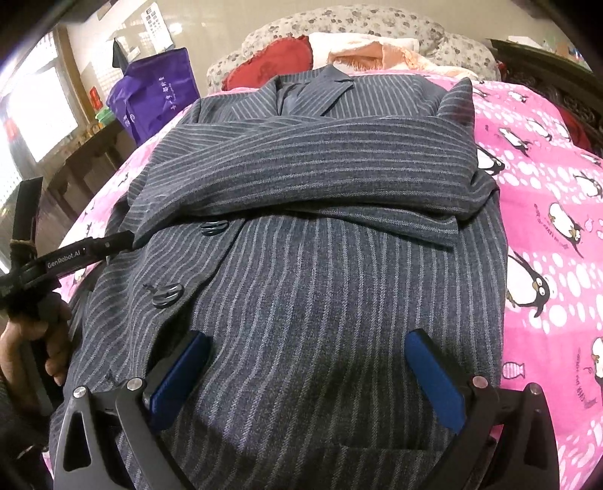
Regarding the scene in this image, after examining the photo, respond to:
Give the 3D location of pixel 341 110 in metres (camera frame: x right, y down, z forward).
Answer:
(0.044, -0.183, 0.225)

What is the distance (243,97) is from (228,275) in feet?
1.18

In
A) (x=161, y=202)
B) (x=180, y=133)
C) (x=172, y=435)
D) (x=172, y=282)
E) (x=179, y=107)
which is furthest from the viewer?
(x=179, y=107)

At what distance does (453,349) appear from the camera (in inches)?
3.50

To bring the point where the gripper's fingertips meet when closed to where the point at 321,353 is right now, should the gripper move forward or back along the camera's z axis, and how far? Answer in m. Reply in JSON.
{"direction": "back", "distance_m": 0.031}

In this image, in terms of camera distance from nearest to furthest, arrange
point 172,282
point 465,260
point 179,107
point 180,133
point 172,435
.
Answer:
point 172,435 < point 465,260 < point 172,282 < point 180,133 < point 179,107

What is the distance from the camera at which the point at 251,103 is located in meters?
0.28

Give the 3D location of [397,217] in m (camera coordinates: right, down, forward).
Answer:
(0.055, -0.029, 0.126)

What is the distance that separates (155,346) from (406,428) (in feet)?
0.41

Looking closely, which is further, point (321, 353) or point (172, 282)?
point (172, 282)

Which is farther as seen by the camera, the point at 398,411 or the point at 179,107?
the point at 179,107

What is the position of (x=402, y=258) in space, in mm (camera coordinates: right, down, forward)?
(54, -5, 120)

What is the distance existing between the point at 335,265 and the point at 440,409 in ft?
0.28

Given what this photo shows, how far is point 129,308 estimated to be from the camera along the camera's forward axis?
120 millimetres

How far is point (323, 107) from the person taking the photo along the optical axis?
23.5cm

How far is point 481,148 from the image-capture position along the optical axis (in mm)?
164

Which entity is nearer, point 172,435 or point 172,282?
point 172,435

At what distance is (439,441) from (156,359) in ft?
0.46

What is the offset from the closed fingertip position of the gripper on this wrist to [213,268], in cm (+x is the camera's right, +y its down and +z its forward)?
(-5.6, -3.6, 0.6)

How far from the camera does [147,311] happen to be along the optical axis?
0.357 feet

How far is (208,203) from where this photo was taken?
15.1cm

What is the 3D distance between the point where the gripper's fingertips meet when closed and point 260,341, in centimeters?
3.4

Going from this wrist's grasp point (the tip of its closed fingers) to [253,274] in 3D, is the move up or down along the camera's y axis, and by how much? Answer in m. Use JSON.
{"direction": "up", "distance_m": 0.033}

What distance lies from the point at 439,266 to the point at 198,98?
0.85 m

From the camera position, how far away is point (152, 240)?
0.544 feet

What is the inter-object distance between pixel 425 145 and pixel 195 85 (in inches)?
31.94

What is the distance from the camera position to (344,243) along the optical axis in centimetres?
12.8
